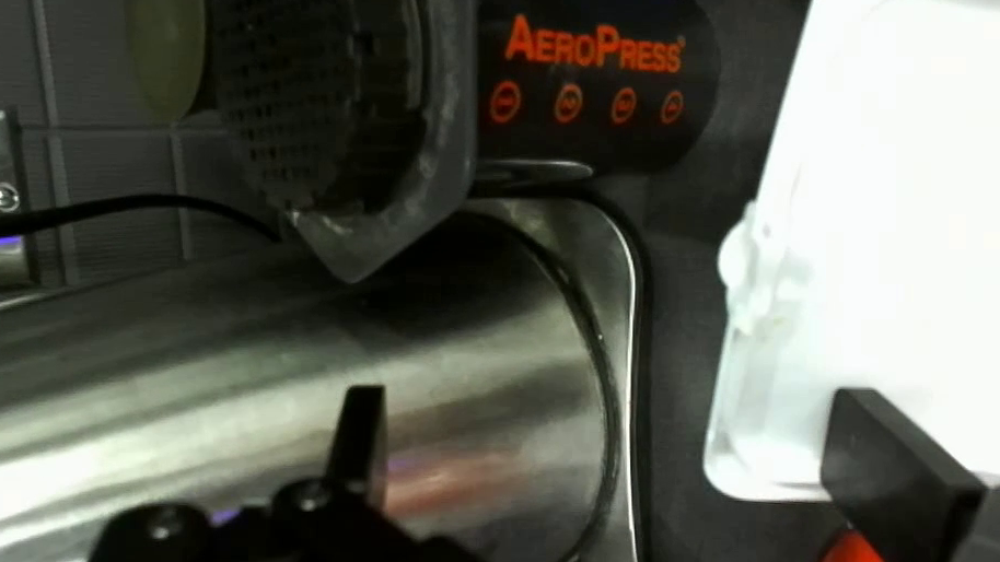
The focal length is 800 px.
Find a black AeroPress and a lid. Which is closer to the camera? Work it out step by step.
Black AeroPress: at (596, 65), depth: about 21.4 cm
Lid: at (983, 207), depth: about 14.5 cm
Compare the depths: 14.5 < 21.4
Closer: lid
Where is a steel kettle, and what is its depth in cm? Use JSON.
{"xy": [228, 405], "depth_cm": 22.2}
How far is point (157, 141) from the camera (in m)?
0.34
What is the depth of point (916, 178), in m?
0.14
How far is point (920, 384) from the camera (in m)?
0.16
